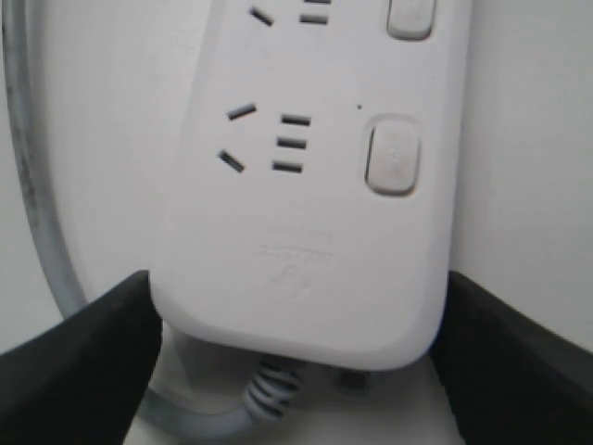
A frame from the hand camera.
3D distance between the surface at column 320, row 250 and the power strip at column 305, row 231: 0.2 inches
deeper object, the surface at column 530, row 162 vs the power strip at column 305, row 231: the surface at column 530, row 162
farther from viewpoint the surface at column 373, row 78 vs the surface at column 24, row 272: the surface at column 24, row 272
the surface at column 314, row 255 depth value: 3.9 inches
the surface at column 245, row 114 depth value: 4.4 inches
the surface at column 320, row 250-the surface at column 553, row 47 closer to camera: the surface at column 320, row 250
